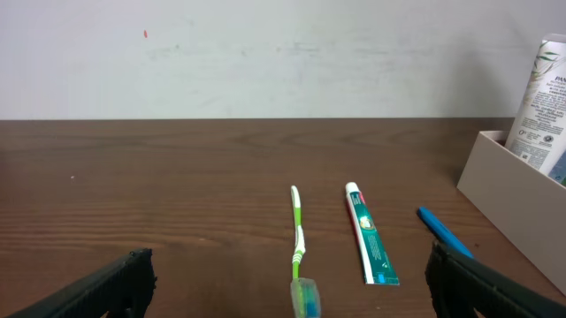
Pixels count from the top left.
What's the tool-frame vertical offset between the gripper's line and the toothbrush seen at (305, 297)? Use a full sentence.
The vertical component of the toothbrush seen at (305, 297)'s offset from the gripper axis, in the wrist image, is 14.7 centimeters down.
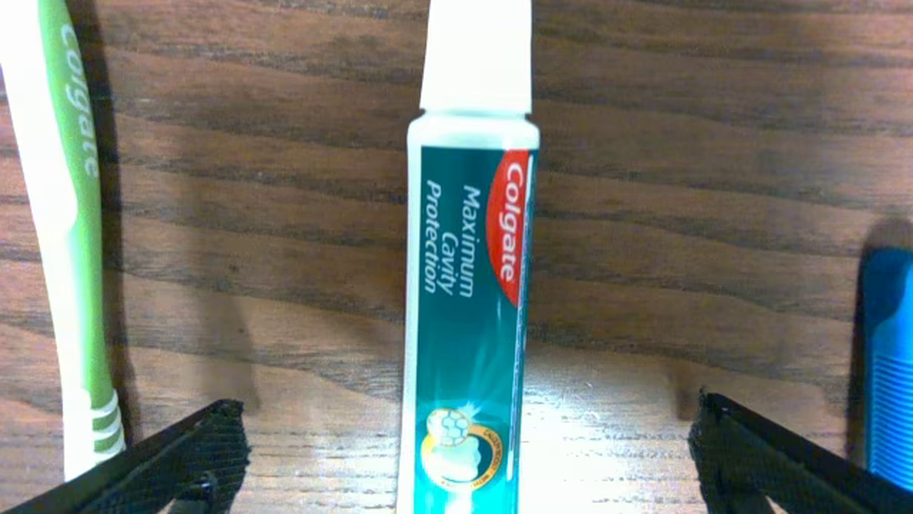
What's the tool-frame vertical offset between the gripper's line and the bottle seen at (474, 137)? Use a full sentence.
The vertical component of the bottle seen at (474, 137)'s offset from the gripper axis, in the wrist image, is 5.8 centimeters up.
